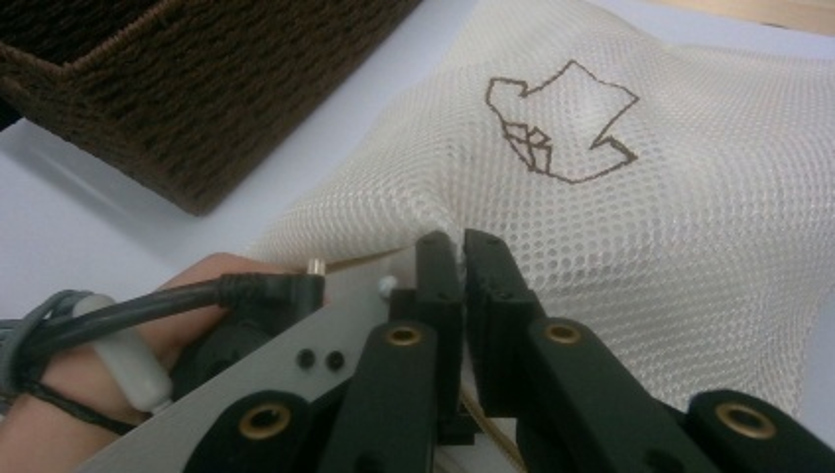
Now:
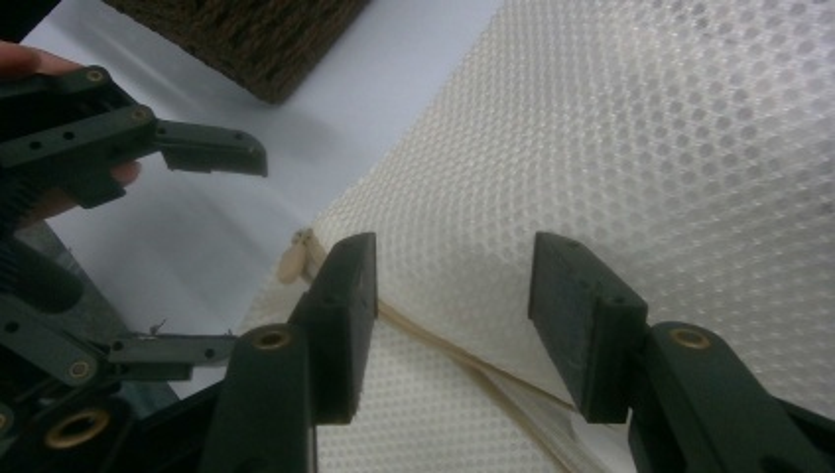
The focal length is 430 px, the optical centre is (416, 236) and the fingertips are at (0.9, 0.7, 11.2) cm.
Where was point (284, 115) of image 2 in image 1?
[206, 226]
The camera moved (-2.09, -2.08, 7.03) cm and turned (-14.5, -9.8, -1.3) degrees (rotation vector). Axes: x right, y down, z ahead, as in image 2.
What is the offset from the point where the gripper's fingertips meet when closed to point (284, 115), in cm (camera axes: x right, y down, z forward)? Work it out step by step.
In image 1: (206, 226)
Lens distortion: small
Corrected for the turn = (206, 226) rotated by (14.5, 9.8, 1.3) degrees = (286, 114)
Parallax in x = 286 - 284 = 2 px, too small to triangulate
Depth by eye ≈ 22.9 cm
Right of the camera = (x - centre x) × depth / focal length = (284 - 416) × 22.9 / 430 = -7.0 cm
Down from the camera = (y - centre y) × depth / focal length = (115 - 236) × 22.9 / 430 = -6.4 cm
Offset = (right, down, depth) - fingertips = (-7.0, -6.4, 22.9) - (0.9, 0.7, 11.2) = (-7.9, -7.1, 11.7) cm
Between the fingers? no
